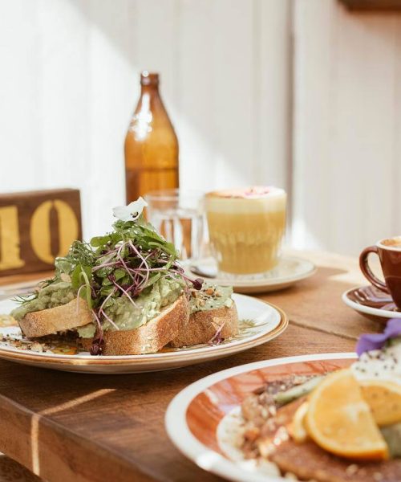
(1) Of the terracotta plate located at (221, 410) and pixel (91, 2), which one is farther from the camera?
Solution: Pixel (91, 2).
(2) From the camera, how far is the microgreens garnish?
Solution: 1.047 meters.
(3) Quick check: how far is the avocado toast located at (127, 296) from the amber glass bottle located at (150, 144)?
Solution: 0.624 meters.
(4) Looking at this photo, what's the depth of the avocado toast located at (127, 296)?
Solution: 1.032 meters.
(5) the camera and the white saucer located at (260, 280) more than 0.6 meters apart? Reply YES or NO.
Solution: YES.
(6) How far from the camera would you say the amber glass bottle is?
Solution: 1.631 meters.
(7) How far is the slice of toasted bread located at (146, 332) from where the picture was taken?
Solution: 1.009 meters.
